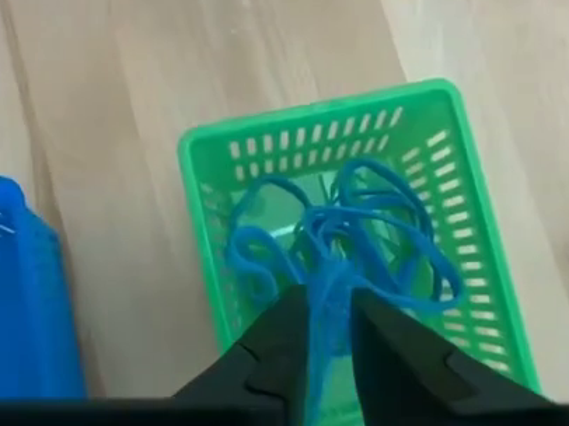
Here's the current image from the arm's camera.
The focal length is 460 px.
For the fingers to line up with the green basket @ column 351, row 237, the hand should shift 1.8 centimetres to the right.
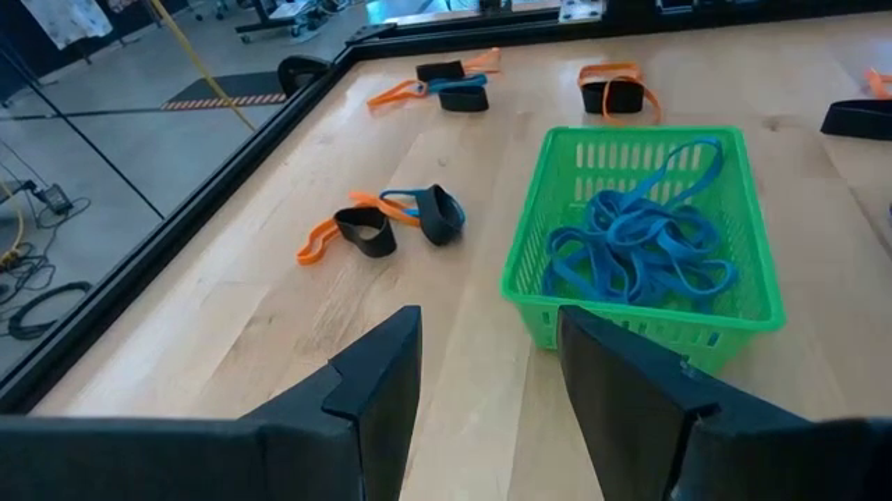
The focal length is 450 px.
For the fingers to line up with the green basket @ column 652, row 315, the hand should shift 7.2 centimetres to the right.
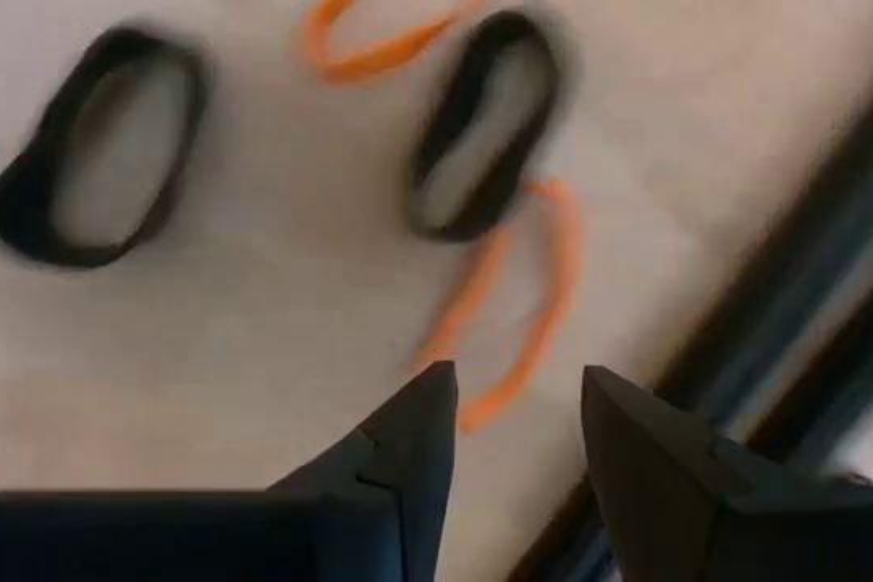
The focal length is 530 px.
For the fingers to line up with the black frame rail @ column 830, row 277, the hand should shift 9.8 centimetres to the right.
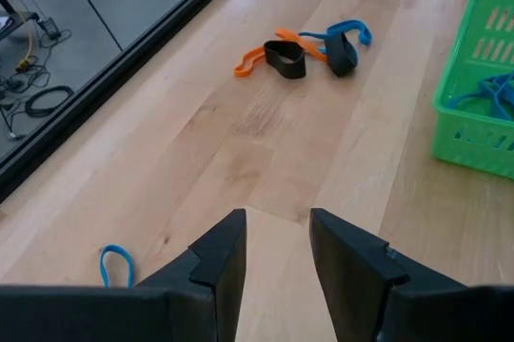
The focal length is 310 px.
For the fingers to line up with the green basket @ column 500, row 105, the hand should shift 17.7 centimetres to the right.
